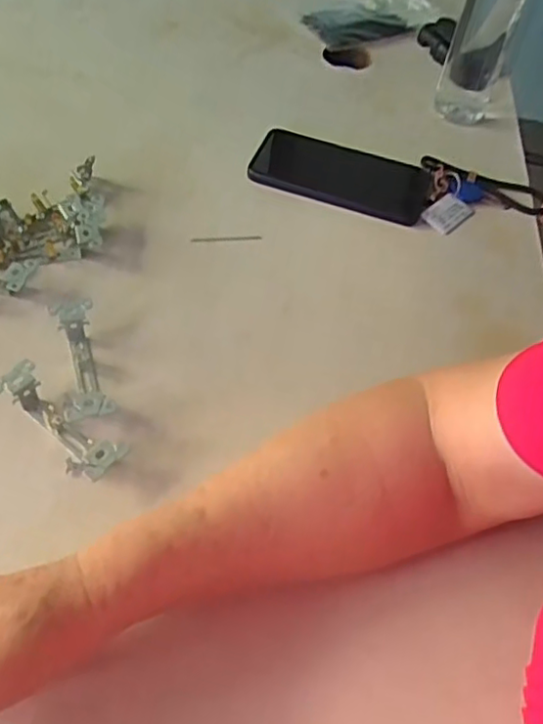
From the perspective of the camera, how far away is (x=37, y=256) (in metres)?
0.516

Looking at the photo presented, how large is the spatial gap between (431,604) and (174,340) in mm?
260

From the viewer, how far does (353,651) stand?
351 mm

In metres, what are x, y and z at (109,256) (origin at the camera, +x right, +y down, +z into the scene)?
(-0.137, -0.088, 0.526)

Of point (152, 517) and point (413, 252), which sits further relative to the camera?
point (413, 252)

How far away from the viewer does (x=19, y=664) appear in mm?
261

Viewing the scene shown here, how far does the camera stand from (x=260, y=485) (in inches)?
13.00

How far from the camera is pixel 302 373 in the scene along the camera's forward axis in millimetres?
480

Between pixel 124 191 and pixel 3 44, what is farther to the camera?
pixel 3 44

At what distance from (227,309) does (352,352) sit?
0.106 meters

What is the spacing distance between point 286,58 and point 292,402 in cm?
50.5

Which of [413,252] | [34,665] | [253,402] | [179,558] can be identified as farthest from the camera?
[413,252]

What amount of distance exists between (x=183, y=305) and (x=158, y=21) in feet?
1.671

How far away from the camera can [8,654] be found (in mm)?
258

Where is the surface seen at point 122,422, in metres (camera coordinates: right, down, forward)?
(-0.103, 0.042, 0.429)

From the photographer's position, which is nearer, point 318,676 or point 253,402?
point 318,676

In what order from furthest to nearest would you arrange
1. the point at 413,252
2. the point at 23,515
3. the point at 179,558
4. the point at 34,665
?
1. the point at 413,252
2. the point at 23,515
3. the point at 179,558
4. the point at 34,665

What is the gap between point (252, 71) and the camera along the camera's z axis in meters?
0.793

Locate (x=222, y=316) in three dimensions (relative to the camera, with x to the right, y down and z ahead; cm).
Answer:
(-3.9, -3.7, 50.4)

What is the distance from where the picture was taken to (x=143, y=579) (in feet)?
0.970

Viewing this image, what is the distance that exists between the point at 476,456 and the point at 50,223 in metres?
0.391

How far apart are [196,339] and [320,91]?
39.3cm

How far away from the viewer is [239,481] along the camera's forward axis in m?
0.330
